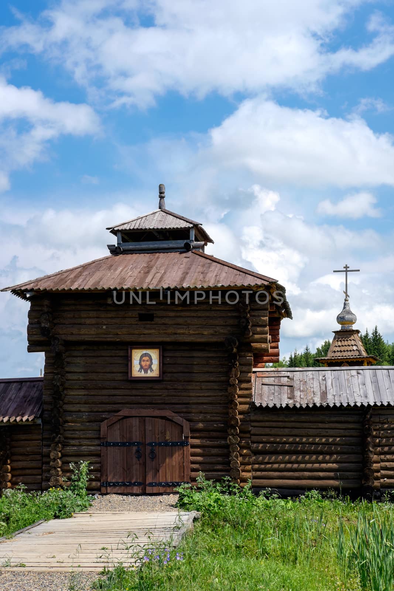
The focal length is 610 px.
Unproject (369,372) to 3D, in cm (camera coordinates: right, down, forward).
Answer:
(427, 190, 1502)

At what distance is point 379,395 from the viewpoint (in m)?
14.3

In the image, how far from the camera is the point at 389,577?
731cm

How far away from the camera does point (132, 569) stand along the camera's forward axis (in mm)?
8109

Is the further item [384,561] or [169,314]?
[169,314]

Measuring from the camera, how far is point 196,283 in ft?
46.8

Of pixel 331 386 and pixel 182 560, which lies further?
pixel 331 386

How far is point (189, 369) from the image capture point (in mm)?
14562

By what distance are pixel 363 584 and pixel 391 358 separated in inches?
1782

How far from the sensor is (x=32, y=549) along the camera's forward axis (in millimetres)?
9562

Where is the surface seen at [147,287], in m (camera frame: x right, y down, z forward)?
(-1.13, -0.19, 14.03)

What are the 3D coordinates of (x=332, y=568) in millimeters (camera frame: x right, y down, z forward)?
(1837, 3701, 8234)

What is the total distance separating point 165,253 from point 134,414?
4707 mm

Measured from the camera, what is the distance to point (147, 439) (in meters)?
14.4

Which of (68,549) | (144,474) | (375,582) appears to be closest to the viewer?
(375,582)

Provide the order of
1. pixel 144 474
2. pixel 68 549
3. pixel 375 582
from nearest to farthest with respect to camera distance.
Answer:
pixel 375 582 < pixel 68 549 < pixel 144 474

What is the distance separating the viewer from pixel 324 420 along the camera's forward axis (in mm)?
14438

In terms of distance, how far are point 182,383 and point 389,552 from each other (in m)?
7.63

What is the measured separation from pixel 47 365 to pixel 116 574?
7.86m

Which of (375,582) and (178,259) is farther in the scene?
(178,259)

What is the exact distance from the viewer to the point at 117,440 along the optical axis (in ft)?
47.3

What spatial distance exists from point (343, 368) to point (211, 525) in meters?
6.15

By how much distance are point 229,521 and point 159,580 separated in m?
3.48
